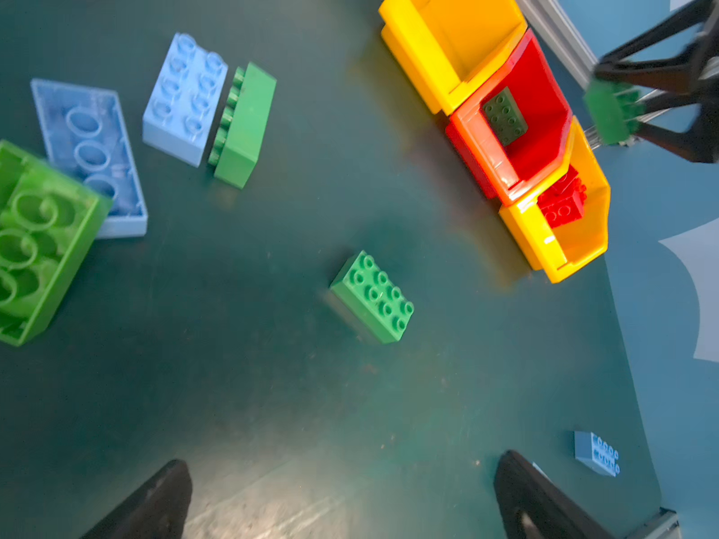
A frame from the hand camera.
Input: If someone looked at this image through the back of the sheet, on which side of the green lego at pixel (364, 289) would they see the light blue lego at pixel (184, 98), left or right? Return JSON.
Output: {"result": "right"}
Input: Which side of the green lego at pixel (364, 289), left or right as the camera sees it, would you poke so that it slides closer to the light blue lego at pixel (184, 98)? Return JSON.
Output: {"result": "right"}
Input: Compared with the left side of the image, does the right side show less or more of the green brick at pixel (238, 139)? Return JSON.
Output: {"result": "less"}
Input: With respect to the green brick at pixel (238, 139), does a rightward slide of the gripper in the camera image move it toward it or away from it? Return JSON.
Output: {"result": "away from it"}
